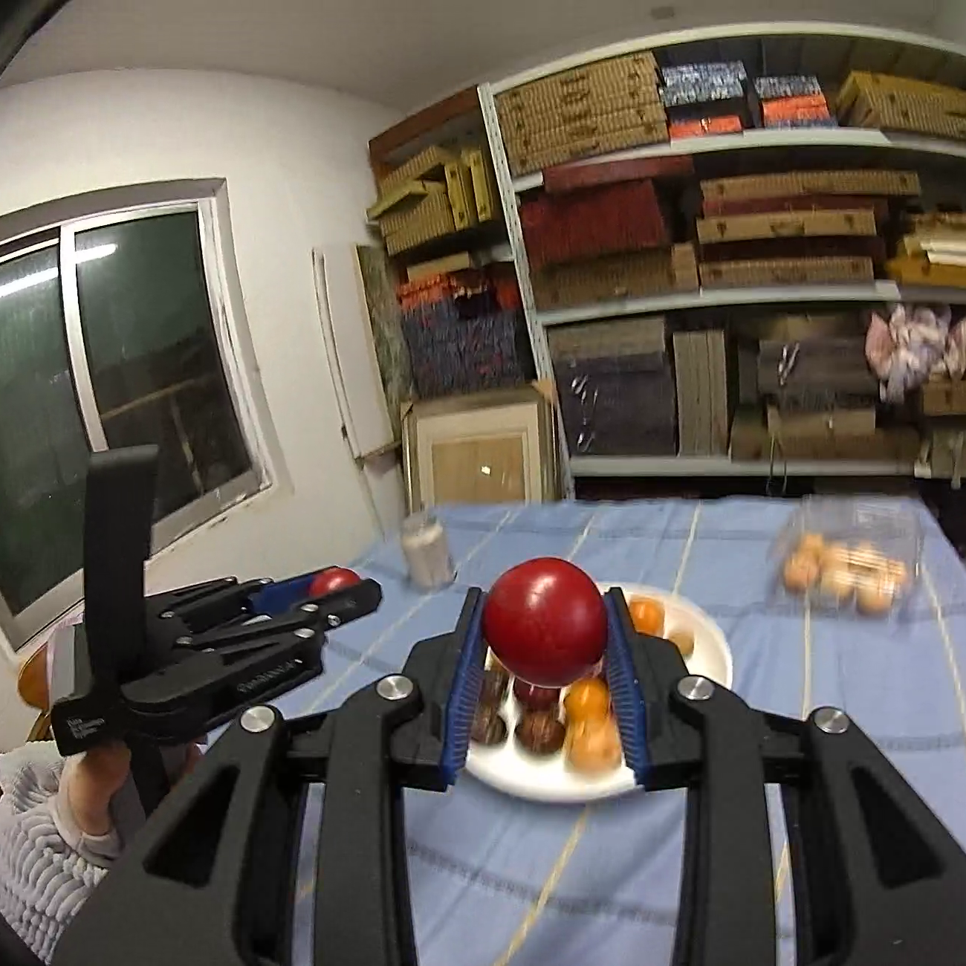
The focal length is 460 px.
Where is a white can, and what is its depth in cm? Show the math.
Pixel: (423, 538)
Opposite edges: (417, 514), (435, 588)
Apparent span = sqrt((435 - 417)^2 + (588 - 514)^2) = 76 px
Actual span ≈ 10.5 cm
Depth = focal length * actual span / apparent span = 460 * 10.5 / 76 = 63.6 cm
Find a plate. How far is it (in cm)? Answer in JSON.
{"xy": [506, 766], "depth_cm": 31.5}
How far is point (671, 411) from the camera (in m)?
1.399
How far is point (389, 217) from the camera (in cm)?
152.6
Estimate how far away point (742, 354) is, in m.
1.345
